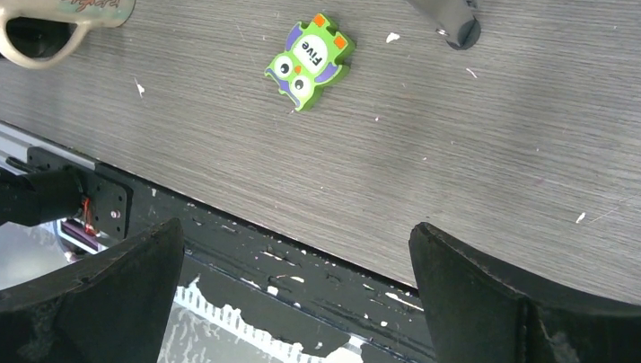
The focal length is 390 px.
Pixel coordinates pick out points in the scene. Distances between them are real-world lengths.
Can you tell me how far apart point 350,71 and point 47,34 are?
13.51 inches

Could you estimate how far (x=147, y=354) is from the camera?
4.47 inches

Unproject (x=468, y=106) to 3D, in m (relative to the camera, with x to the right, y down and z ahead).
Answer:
(0.108, -0.055, 0.289)

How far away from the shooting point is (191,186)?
41.4cm

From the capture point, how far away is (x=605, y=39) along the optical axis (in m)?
0.250

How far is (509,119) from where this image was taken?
11.01 inches

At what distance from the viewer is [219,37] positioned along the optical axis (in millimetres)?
367

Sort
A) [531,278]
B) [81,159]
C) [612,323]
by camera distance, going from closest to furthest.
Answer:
[612,323], [531,278], [81,159]

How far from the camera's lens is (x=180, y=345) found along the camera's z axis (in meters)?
0.461

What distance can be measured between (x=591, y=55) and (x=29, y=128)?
64.0 cm

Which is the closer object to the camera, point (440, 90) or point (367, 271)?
point (440, 90)

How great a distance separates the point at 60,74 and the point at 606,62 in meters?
0.560

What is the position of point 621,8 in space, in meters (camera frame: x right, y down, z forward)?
(0.184, -0.106, 0.244)

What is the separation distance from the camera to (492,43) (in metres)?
0.276

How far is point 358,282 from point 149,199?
10.22 inches

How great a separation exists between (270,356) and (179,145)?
0.244 metres

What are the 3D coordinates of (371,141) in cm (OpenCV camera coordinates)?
(4.2, -3.3, 32.4)

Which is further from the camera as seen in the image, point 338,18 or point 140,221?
point 140,221

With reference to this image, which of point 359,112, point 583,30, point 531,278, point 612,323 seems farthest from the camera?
point 359,112

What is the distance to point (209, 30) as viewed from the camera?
370 millimetres

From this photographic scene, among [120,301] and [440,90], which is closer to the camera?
[120,301]

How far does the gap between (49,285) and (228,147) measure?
31.1cm

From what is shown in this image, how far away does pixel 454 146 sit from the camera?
11.73 inches
